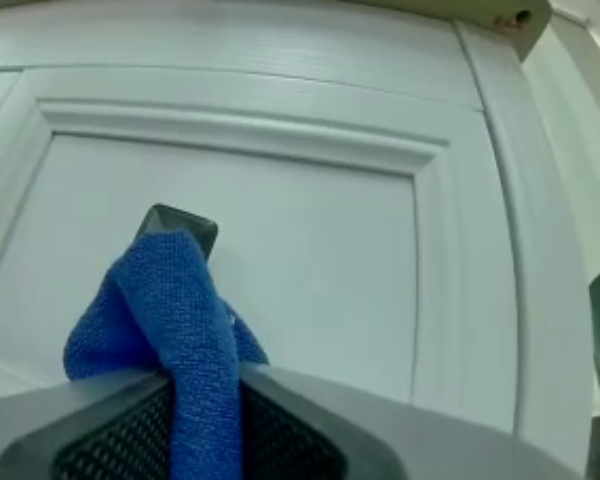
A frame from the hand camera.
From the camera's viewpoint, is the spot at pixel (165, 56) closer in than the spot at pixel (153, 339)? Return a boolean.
false
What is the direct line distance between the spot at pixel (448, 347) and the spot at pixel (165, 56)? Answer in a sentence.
Between the spot at pixel (448, 347) and the spot at pixel (165, 56), the distance is 21.2 centimeters.
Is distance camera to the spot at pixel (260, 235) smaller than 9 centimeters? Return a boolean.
false
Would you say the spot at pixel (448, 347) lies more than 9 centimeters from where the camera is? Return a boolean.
true
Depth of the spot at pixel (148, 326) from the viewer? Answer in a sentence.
Relative to the camera, the spot at pixel (148, 326) sits at a depth of 8.9 centimeters.
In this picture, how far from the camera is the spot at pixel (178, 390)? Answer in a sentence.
The range from the camera to the spot at pixel (178, 390) is 8.6 centimeters.
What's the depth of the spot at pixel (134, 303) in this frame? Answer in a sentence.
The camera depth at the spot at pixel (134, 303) is 9.0 centimeters.
